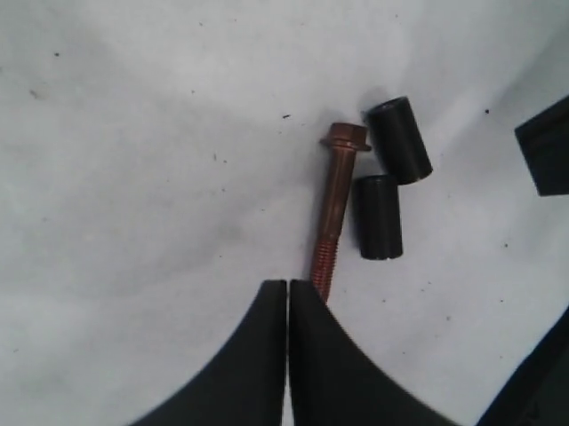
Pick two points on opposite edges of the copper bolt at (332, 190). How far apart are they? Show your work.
Real span: about 6.0 cm
Edge pixels: (310, 268), (351, 125)
Span in pixels = sqrt((351 - 310)^2 + (268 - 125)^2) = 149 px
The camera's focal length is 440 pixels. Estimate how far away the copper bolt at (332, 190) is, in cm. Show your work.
Distance = focal length * real span / span in pixels = 440 * 6.0 / 149 = 17.7 cm
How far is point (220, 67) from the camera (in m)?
0.16
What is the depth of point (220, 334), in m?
0.17
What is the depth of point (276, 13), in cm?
16.7
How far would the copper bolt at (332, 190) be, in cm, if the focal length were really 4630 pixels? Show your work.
Distance = focal length * real span / span in pixels = 4630 * 6.0 / 149 = 186.4 cm
